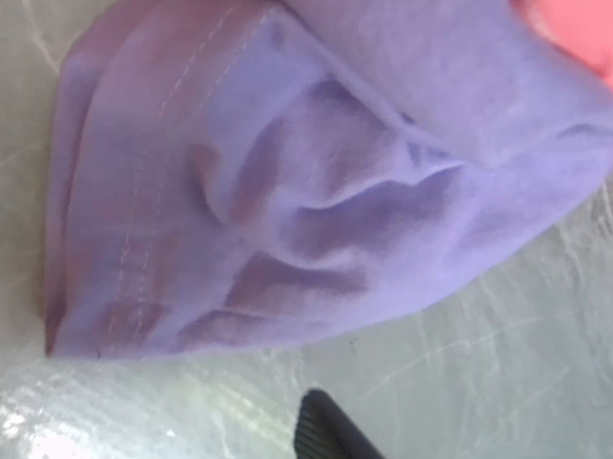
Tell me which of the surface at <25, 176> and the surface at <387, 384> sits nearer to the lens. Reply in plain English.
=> Between the surface at <25, 176> and the surface at <387, 384>, the lens is nearest to the surface at <25, 176>.
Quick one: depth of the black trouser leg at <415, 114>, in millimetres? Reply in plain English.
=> I don't see the black trouser leg anywhere in the frame.
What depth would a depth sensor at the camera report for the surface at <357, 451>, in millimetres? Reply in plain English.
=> The distance from the camera to the surface at <357, 451> is 87 millimeters.
